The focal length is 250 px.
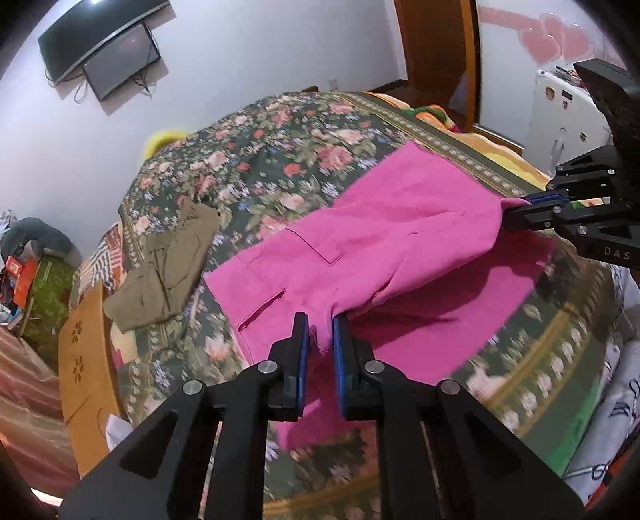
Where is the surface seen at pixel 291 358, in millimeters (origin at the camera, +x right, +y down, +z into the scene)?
(-11, 36, 83)

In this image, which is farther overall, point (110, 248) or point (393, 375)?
point (110, 248)

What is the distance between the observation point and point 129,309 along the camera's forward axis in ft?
1.18

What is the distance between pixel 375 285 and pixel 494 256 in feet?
0.41

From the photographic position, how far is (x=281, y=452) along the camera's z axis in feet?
0.45

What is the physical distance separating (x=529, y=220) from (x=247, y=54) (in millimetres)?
1619

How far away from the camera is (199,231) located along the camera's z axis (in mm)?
403

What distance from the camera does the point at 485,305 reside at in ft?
0.50

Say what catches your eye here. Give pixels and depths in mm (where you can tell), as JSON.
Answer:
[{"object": "wooden box", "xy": [84, 360]}, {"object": "floral bedspread", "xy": [280, 160], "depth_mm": 391}, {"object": "door", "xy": [436, 52]}, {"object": "folded olive garment", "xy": [168, 264], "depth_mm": 425}, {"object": "white cabinet", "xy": [568, 116]}]

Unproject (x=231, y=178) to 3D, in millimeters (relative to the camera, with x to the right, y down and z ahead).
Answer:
(-154, -135, 386)

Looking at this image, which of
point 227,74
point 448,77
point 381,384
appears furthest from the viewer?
point 448,77

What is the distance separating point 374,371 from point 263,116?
66.5 cm

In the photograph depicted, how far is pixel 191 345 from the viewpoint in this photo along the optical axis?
0.29 metres

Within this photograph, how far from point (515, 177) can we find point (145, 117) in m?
1.56

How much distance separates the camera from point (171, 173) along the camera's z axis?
528 millimetres

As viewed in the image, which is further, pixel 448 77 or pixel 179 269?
pixel 448 77

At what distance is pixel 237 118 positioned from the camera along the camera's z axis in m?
0.63

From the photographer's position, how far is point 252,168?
38.5cm
